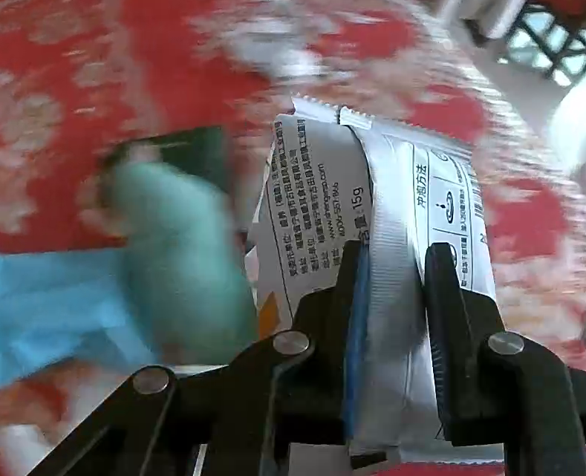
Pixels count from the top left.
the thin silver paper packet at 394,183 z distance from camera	12.8 cm.
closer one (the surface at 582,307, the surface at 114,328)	The surface at 114,328.
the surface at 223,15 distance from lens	36.2 cm.
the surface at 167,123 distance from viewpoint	31.4 cm.
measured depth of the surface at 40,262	25.7 cm.
